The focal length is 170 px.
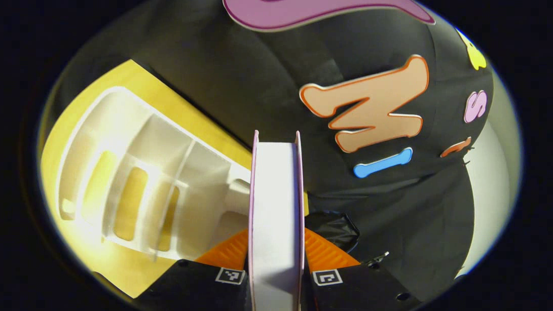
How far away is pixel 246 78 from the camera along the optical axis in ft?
1.015

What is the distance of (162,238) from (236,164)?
25.7 cm

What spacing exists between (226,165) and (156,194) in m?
0.179

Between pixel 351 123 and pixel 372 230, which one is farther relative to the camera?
pixel 372 230

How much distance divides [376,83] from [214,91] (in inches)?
14.46

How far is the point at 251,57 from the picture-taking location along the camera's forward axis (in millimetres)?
262

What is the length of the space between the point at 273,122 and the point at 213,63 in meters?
0.231

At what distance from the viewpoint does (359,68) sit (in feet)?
0.790

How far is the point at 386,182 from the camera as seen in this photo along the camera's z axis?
0.758 meters

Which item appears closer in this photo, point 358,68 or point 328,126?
point 358,68

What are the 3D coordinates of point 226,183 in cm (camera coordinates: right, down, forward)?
(-8.4, 5.2, 25.8)

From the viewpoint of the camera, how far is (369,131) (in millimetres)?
401

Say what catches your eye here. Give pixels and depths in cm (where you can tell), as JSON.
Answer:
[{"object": "yellow table", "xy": [81, 259]}, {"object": "white bookshelf", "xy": [147, 188], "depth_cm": 25.3}, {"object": "thin book", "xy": [276, 214], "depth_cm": 10.7}]

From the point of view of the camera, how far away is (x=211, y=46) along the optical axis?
23.7 cm

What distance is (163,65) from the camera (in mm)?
265

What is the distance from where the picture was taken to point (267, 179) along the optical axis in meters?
0.120

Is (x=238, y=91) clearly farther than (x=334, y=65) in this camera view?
Yes

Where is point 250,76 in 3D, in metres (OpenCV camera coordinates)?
(-0.055, -0.189, 0.303)
